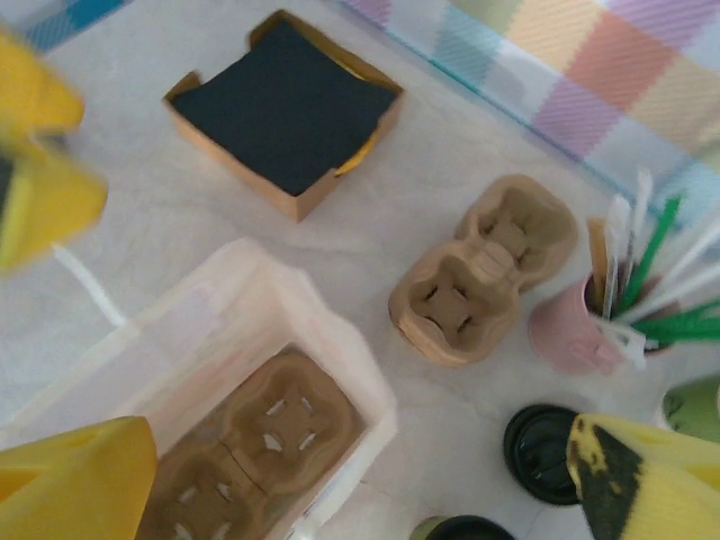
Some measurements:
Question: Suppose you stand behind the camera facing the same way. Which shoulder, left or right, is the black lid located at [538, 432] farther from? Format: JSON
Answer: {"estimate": "left"}

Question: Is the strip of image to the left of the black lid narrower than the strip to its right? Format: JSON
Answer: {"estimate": "no"}

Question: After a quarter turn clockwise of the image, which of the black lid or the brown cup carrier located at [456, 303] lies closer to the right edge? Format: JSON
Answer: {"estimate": "the brown cup carrier"}

